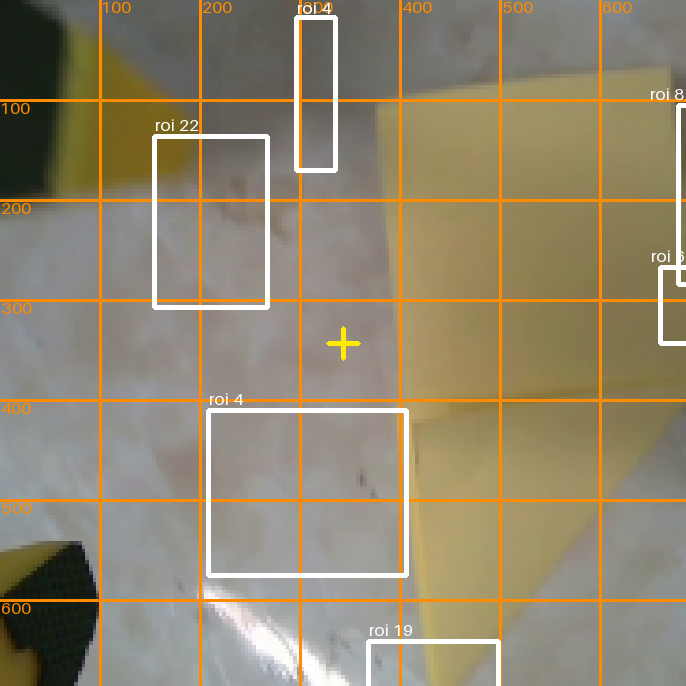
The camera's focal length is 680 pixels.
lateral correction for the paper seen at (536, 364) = Right.
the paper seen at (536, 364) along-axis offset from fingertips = 12.8 cm.
